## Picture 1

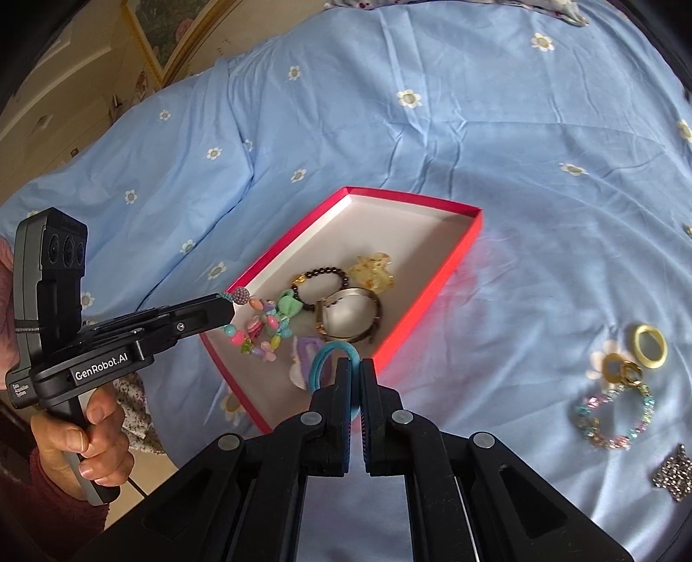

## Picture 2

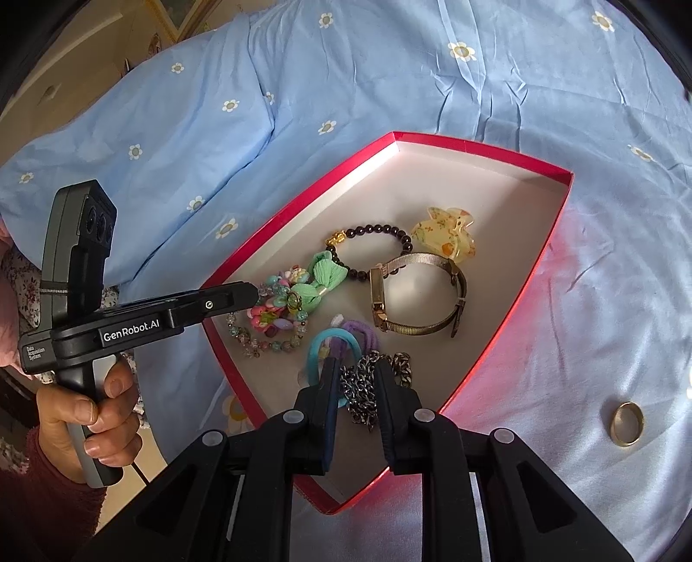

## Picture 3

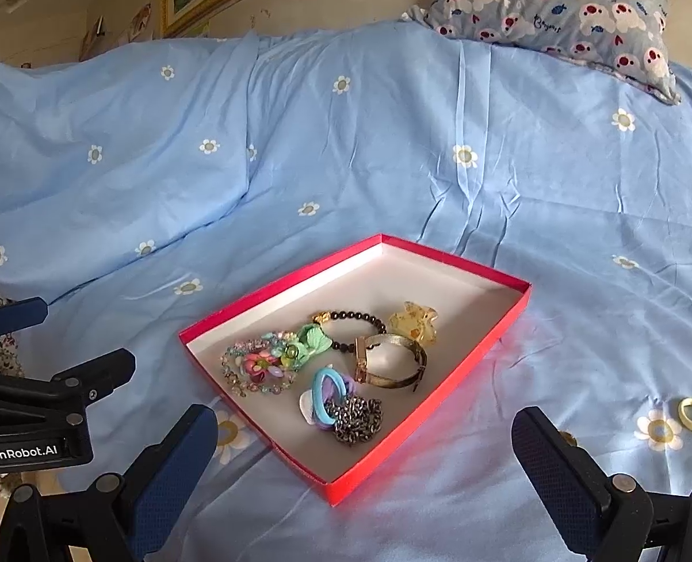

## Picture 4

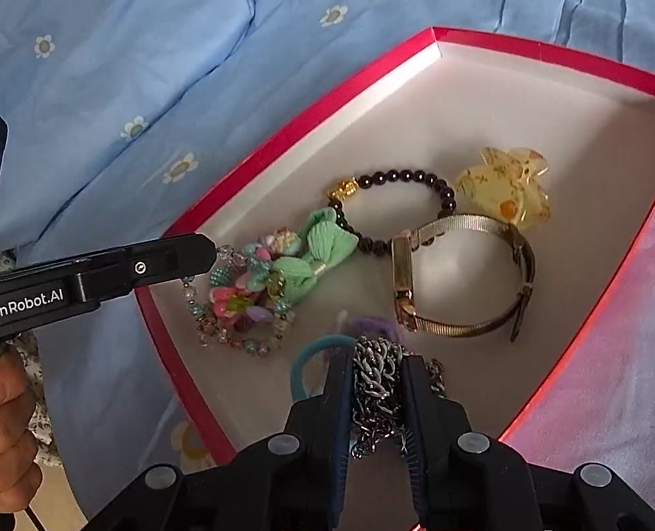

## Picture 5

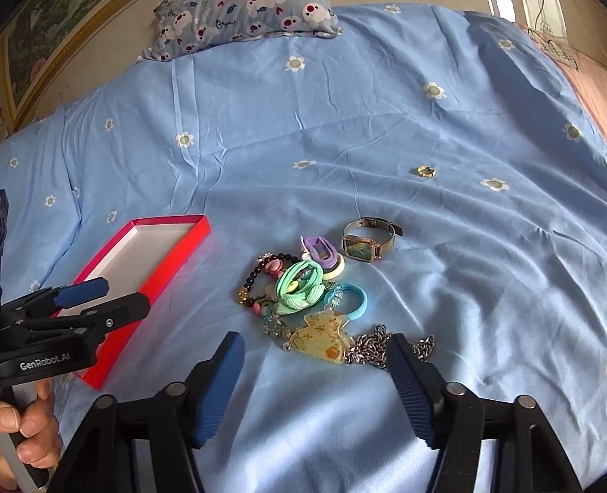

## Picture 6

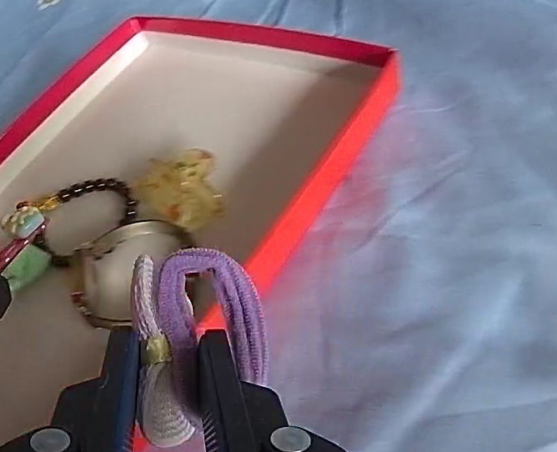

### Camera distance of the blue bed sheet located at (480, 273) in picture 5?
0.19 m

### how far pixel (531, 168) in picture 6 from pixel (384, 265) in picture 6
0.09 m

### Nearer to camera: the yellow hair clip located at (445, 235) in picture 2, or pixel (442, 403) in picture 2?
Pixel (442, 403) in picture 2

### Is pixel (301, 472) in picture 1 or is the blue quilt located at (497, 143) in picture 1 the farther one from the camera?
The blue quilt located at (497, 143) in picture 1

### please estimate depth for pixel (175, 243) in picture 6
0.24 m

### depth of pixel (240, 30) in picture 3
1.08 m

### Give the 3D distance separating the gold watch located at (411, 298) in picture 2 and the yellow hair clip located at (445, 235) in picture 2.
0.05 m

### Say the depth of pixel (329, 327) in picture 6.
0.20 m

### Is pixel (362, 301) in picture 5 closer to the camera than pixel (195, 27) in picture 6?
Yes

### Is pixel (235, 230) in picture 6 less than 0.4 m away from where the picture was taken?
Yes

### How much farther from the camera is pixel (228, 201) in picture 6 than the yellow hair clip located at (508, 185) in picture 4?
0.09 m

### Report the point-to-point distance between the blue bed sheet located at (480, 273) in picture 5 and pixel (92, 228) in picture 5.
0.94 m

